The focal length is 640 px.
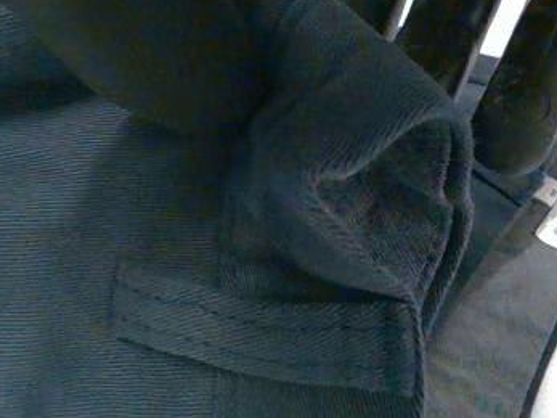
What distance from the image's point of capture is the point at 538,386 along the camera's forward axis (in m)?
0.192

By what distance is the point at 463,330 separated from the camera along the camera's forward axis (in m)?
0.210

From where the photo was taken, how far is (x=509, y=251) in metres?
0.242

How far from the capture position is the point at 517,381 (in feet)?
0.633

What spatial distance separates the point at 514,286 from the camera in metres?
0.226

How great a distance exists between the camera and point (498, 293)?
0.224 m
